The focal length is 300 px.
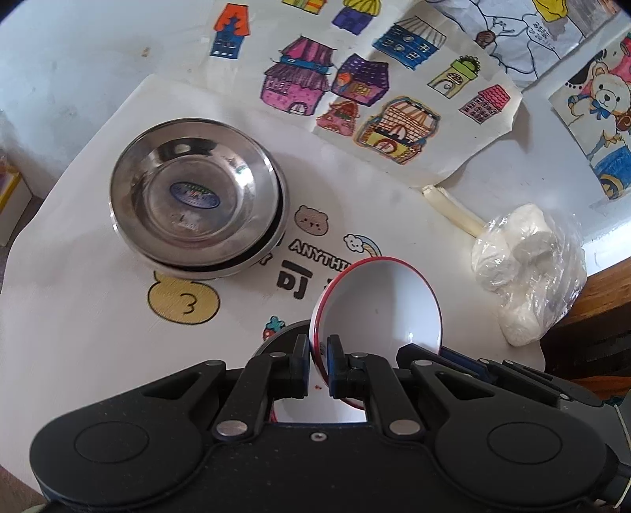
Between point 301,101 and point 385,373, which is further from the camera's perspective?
point 301,101

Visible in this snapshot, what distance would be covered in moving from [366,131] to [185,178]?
22.7cm

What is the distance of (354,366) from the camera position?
0.345 ft

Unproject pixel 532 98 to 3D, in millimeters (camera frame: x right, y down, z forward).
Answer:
(248, -201, 229)

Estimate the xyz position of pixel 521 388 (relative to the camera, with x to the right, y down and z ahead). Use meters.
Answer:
(0.128, 0.074, 0.144)

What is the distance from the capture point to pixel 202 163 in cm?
26.3

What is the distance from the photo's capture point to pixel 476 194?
394mm

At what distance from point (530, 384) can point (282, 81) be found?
380 millimetres

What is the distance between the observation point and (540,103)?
23.0 centimetres

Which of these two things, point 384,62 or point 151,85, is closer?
point 384,62

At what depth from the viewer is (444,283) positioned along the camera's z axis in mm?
368

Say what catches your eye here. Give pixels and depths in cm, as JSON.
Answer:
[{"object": "white tabletop", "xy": [99, 375], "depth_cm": 17.7}]

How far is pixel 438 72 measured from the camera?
0.811ft

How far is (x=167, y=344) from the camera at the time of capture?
21.2 centimetres

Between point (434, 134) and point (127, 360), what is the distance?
0.41m

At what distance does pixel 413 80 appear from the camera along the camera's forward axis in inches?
10.52

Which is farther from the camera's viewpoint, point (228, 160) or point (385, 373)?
point (228, 160)

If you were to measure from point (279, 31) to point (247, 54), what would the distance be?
0.05 m
